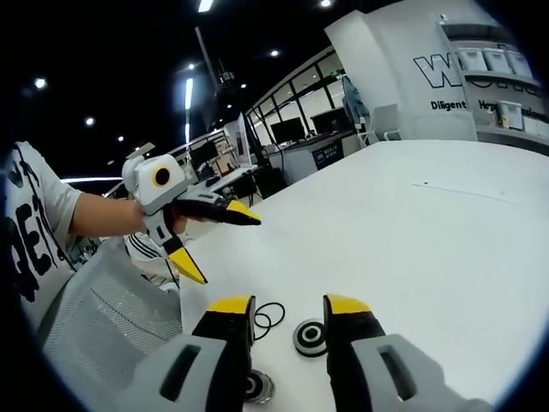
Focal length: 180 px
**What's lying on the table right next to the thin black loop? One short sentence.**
A round metal ring-shaped part with a dark centre is next to the loop.

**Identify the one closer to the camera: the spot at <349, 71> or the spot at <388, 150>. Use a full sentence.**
Looking at the spot at <349, 71> and the spot at <388, 150>, the camera sits closer to the spot at <388, 150>.

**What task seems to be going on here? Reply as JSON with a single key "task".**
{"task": "handling small round metal parts on a table with hand-held grippers"}

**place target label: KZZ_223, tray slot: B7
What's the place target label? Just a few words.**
It's KZZ_223

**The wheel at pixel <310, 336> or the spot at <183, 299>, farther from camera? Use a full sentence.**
Checking the wheel at pixel <310, 336> against the spot at <183, 299>, the farther from the camera turns out to be the spot at <183, 299>.

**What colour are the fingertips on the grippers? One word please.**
Yellow

